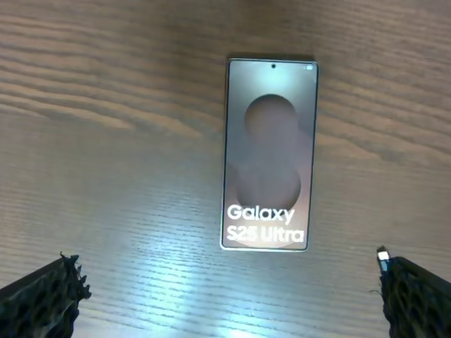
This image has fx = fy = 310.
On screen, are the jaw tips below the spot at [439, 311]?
No.
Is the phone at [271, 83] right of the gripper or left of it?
Right.
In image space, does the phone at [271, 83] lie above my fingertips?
Yes.
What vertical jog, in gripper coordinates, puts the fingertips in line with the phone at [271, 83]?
Up: 2.5 cm.
